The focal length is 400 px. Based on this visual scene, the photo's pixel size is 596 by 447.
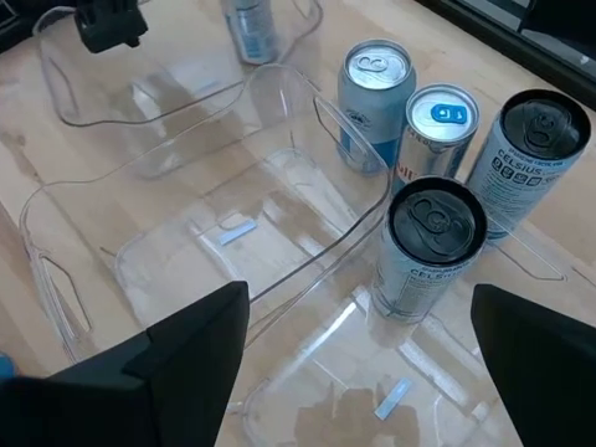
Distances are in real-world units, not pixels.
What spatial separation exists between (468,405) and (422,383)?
0.129 feet

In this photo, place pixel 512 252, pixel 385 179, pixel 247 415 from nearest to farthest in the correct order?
pixel 247 415 < pixel 512 252 < pixel 385 179

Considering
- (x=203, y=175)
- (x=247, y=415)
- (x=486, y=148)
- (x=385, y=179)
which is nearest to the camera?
(x=486, y=148)

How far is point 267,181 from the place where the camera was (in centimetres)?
42.7

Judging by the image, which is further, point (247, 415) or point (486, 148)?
point (247, 415)

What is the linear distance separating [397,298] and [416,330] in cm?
8.5

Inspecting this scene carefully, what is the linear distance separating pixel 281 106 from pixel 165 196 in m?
0.164

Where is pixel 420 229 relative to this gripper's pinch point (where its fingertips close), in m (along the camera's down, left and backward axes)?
(-0.016, -0.051, -0.112)

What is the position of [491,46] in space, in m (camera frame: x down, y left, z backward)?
(-0.212, -0.232, -0.467)

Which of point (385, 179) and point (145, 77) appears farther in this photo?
point (145, 77)

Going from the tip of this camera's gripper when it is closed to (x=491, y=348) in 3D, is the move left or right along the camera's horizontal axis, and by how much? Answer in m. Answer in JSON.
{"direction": "right", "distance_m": 0.029}

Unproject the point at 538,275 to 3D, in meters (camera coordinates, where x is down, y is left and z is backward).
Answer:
(0.047, -0.219, -0.351)

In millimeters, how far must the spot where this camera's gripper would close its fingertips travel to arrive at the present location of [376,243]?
281

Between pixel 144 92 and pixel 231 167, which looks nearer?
pixel 231 167

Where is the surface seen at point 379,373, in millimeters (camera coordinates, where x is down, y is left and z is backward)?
(126, -69, -335)

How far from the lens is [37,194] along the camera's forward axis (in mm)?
457

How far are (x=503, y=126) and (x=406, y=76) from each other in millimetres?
96

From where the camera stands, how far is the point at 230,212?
418 millimetres

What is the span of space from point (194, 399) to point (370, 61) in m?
0.306

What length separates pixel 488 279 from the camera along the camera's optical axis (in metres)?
0.355

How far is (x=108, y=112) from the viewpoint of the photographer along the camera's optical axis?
496 millimetres

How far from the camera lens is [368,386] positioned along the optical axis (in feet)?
1.087

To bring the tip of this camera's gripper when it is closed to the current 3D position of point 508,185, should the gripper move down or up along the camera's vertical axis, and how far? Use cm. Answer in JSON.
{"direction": "up", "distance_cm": 4.5}

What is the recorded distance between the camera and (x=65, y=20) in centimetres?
58.0

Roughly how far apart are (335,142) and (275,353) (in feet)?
0.732

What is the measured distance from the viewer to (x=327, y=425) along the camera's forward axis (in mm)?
324

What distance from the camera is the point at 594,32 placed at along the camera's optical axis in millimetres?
1379
